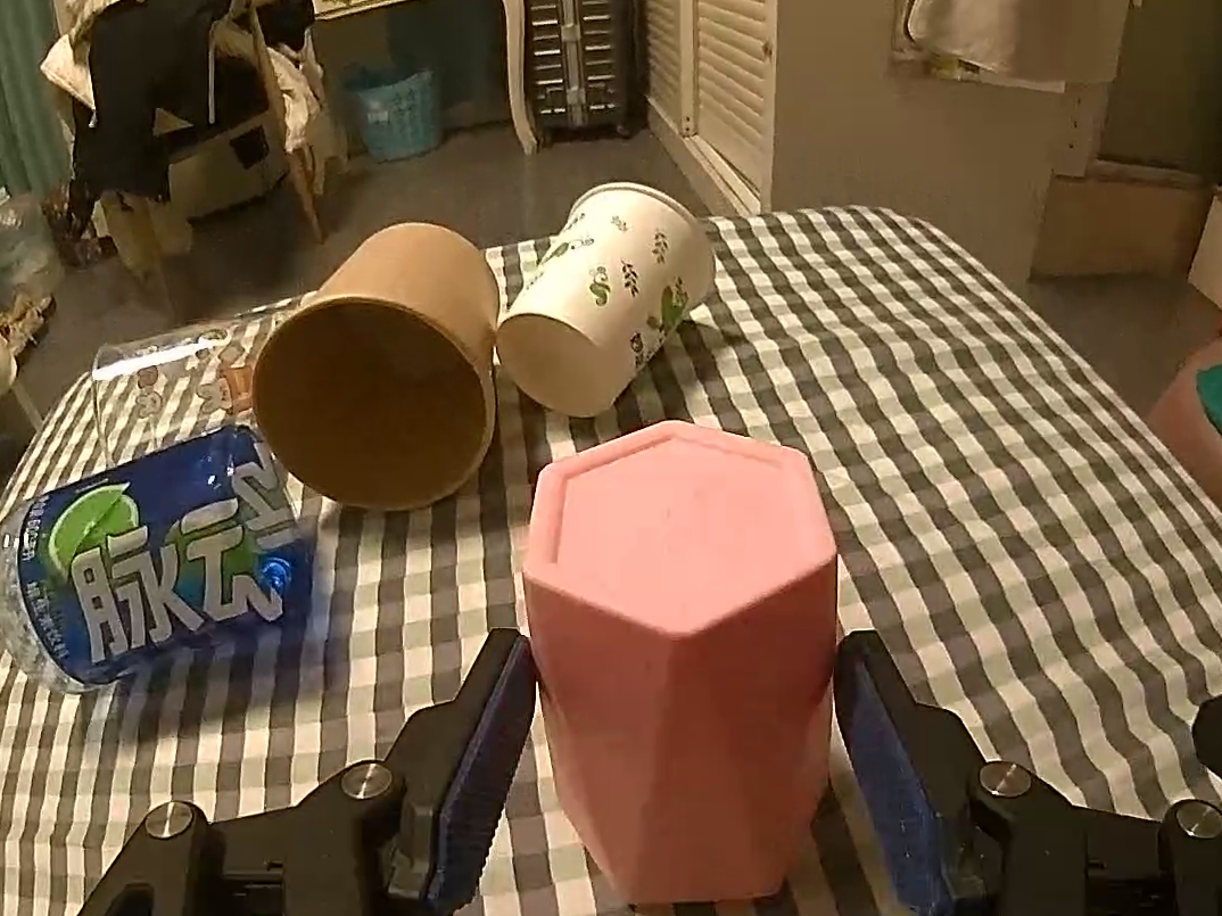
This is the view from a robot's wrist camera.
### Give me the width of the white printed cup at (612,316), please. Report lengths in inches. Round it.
2 in

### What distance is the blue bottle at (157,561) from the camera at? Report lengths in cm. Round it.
16 cm

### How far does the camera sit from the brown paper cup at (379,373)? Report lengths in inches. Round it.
10 in

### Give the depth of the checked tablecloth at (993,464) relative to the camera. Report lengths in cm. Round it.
25 cm

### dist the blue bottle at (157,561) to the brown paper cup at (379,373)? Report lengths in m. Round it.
0.12 m

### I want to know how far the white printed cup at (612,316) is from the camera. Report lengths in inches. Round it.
10 in

